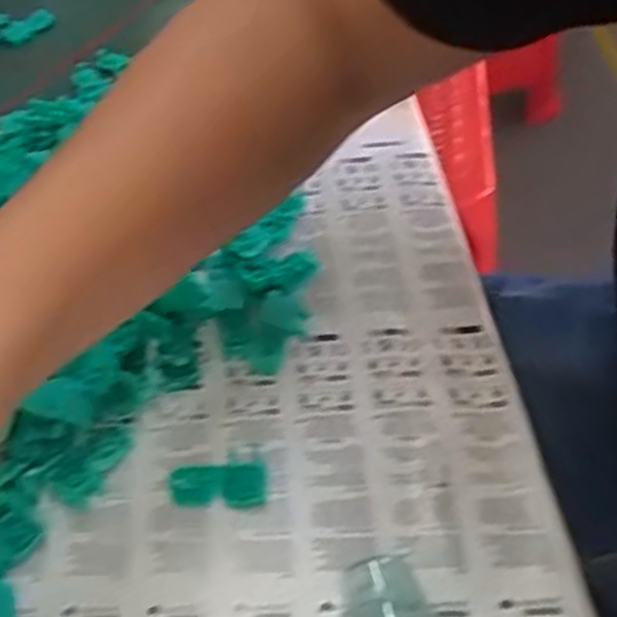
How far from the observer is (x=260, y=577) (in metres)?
0.355

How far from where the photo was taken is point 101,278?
0.798ft

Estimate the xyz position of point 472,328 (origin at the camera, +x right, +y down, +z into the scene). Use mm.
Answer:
(81, 8, 432)

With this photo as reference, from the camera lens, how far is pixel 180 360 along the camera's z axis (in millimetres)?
410

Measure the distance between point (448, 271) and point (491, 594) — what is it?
0.164m

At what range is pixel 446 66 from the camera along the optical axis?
0.350 m

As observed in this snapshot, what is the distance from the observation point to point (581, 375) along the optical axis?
0.496 metres

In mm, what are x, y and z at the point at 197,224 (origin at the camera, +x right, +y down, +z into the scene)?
(-40, -31, 293)

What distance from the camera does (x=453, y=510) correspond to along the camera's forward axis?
14.71 inches

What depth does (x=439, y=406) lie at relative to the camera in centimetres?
40.2

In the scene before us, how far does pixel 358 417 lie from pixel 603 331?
7.71 inches

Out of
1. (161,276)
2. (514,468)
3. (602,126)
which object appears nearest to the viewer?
(161,276)

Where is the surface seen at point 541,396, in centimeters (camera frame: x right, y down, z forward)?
(12.8, 4.7, 49.2)

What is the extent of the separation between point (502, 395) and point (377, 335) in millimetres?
64

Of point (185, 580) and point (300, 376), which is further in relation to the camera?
point (300, 376)

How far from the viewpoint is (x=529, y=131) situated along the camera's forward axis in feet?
2.838

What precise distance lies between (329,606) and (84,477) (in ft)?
0.391

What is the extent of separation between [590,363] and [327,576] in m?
0.226

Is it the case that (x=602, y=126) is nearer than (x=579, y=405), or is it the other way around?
(x=579, y=405)

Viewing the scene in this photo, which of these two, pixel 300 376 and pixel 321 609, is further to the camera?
pixel 300 376

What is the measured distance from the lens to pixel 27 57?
59.9 centimetres

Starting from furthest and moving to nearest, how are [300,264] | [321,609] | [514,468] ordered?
[300,264], [514,468], [321,609]

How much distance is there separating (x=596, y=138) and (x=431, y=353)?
0.549m
